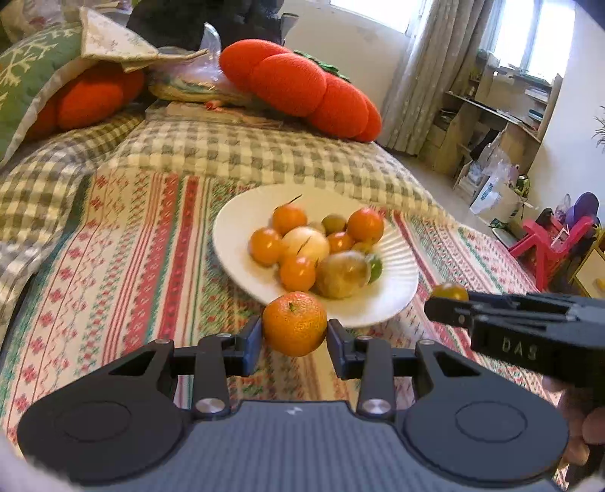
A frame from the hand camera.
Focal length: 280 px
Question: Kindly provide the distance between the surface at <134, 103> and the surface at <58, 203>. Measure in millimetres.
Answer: 418 mm

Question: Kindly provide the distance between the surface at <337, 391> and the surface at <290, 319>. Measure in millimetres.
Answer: 108 mm

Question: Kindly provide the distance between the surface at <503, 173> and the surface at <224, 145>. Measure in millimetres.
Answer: 1724 mm

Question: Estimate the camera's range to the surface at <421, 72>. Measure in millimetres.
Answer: 1658 mm

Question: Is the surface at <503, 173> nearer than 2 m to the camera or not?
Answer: Yes

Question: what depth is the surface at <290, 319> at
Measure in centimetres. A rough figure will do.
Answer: 14 cm

